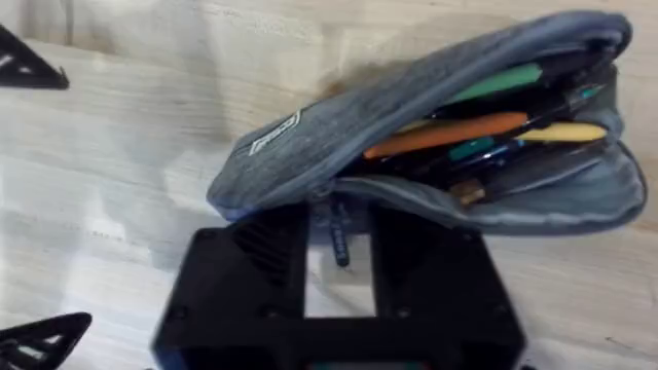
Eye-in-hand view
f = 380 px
Straight-line distance, the pens at (x=483, y=122) to the bag at (x=412, y=134) (inches)?
1.5 inches.
The pens at (x=483, y=122) is it farther from camera than the surface at (x=245, y=85)? Return a boolean.
False
Given the surface at (x=27, y=195) and the surface at (x=467, y=171), return the one closer to the camera.
The surface at (x=467, y=171).
